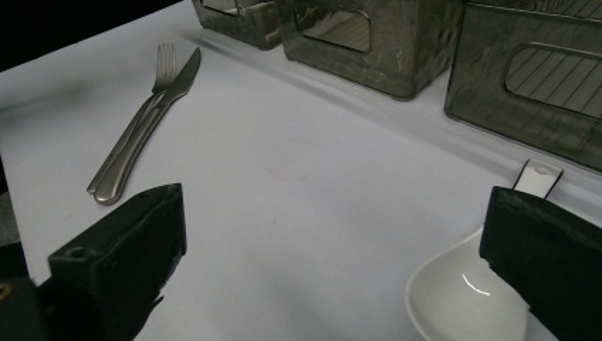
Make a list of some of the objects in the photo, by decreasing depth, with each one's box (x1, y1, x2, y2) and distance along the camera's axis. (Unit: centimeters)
- metal fork: [87, 44, 177, 195]; 34.5 cm
- transparent gray plastic bin: [444, 0, 602, 172]; 23.8 cm
- metal table knife: [94, 48, 202, 206]; 22.4 cm
- transparent gray plastic bin: [275, 0, 461, 99]; 21.9 cm
- white ceramic spoon: [406, 159, 562, 341]; 13.8 cm

